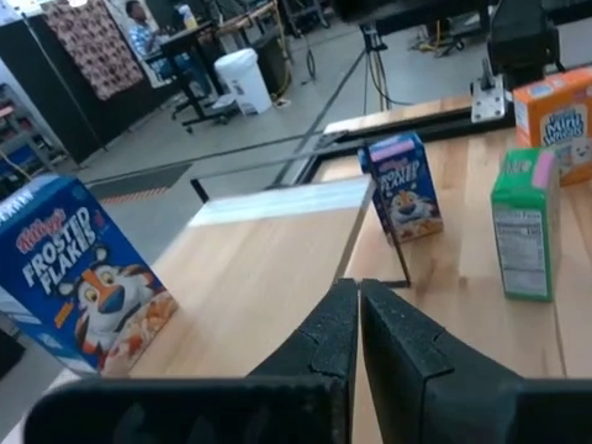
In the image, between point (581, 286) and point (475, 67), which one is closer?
point (581, 286)

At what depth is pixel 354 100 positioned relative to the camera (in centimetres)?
344.9

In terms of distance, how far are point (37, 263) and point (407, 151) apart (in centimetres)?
34.8

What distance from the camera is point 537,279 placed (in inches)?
13.35

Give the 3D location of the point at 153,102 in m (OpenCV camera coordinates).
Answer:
(-1.945, -1.634, 5.620)

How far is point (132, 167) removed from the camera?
431.3 centimetres

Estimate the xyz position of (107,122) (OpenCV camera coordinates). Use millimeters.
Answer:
(-2293, -1215, 5037)

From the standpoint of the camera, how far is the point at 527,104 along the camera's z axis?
410 mm

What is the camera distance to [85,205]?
258 mm

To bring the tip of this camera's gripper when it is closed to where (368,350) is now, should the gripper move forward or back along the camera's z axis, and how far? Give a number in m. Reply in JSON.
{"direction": "back", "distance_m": 0.019}

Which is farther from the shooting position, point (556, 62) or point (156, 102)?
point (156, 102)

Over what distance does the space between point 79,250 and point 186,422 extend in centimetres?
24.7

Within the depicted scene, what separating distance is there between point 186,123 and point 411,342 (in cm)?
490.9

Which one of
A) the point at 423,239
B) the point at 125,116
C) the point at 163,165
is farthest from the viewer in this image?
the point at 125,116

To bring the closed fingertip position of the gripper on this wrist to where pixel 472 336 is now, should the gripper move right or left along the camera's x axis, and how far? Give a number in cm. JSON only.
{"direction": "right", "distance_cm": 14.6}

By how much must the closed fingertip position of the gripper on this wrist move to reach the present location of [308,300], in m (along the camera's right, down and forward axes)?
(-0.008, 0.031, 0.155)

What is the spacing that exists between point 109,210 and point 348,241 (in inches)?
141.38

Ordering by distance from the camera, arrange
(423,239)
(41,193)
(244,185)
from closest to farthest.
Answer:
(41,193)
(423,239)
(244,185)

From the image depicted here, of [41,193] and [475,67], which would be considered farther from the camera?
[475,67]

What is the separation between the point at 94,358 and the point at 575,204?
49.0 cm

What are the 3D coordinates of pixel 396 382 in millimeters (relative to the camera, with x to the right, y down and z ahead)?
(18, 29, 70)

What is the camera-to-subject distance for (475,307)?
378 mm

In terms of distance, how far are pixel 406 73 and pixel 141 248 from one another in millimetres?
2687

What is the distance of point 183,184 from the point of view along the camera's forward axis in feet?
10.97

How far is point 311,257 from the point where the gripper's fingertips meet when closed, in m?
0.19

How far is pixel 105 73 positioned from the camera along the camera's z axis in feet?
16.40

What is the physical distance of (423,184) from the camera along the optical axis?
45.2 centimetres
